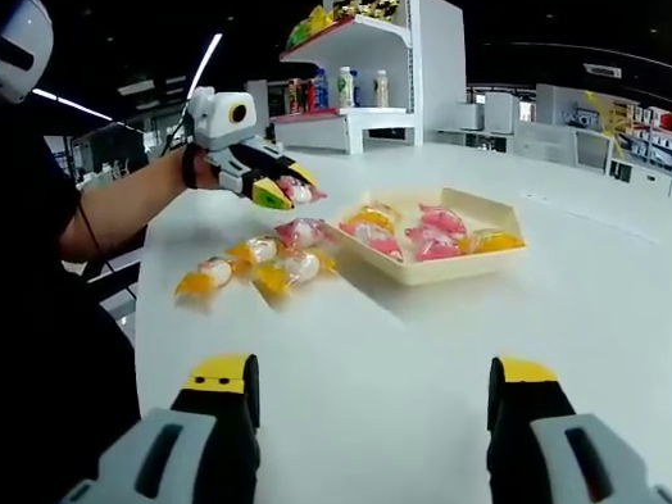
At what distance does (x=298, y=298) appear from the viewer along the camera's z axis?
0.223 m

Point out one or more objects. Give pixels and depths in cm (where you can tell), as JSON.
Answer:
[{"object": "bowl", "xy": [462, 271], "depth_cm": 19.8}, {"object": "round white table", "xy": [618, 332]}, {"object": "loose marshmallows", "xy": [212, 271], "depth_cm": 23.5}]

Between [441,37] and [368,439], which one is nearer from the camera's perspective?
[368,439]

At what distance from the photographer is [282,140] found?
50.23 inches

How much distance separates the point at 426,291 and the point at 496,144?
8.450 ft

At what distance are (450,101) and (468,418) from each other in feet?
10.786

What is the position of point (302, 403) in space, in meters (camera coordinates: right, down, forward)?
(-0.022, 0.085, 0.135)

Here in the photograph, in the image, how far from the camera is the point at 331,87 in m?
1.045

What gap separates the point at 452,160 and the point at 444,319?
67.6 cm

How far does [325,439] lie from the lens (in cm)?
11.4

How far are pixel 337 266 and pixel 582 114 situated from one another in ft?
22.911

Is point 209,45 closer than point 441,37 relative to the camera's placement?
No

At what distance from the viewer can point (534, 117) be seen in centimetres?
419.4

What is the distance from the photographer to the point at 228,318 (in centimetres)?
20.4

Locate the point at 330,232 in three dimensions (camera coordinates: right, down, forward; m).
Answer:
(-0.007, -0.022, 0.305)

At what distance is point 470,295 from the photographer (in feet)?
0.652

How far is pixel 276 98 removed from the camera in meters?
5.990

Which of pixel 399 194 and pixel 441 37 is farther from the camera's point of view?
pixel 441 37
